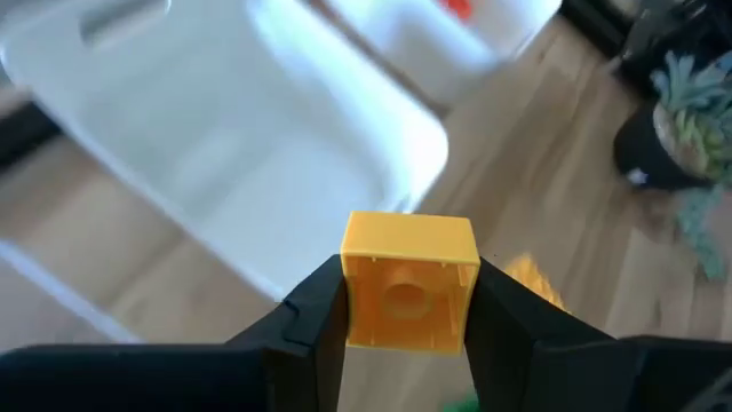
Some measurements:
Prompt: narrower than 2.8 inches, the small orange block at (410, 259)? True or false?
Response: true

